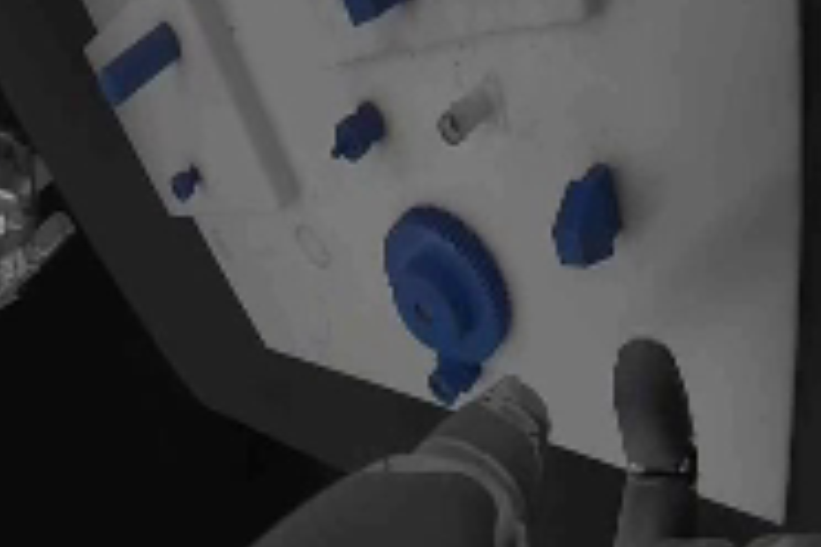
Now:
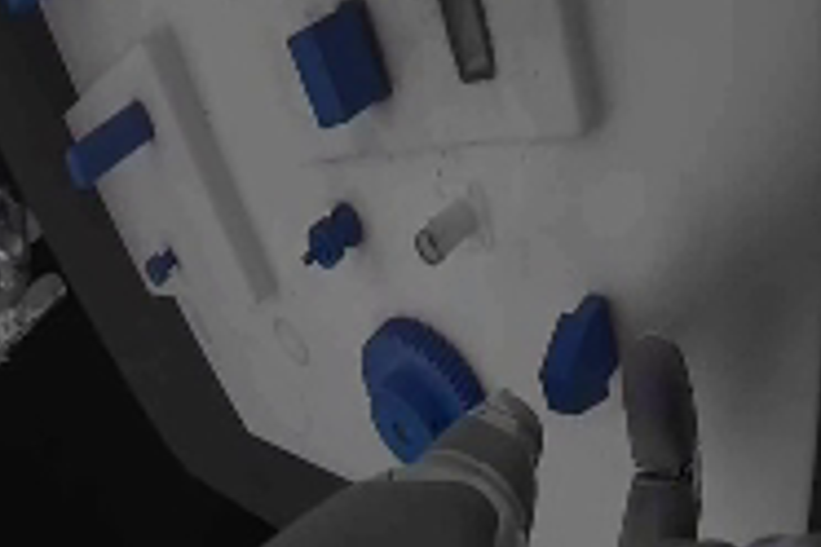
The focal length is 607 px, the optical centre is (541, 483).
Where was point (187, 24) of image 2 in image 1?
out of view
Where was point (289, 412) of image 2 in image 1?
[308, 318]
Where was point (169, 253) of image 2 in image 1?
[192, 170]
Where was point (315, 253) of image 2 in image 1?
[342, 148]
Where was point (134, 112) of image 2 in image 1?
[161, 34]
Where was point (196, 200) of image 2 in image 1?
[221, 114]
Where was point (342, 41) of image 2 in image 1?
out of view
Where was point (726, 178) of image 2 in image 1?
[710, 51]
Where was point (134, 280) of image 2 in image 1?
[153, 203]
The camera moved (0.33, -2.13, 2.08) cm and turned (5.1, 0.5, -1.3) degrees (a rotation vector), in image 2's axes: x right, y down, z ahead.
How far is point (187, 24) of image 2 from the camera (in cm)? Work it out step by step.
Match in image 1: out of view, so can't triangulate
Estimated depth: about 18.7 cm
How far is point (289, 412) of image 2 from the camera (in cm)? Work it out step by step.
Match in image 1: (308, 318)
Lens distortion: too large to triangulate
Estimated depth: about 36.1 cm
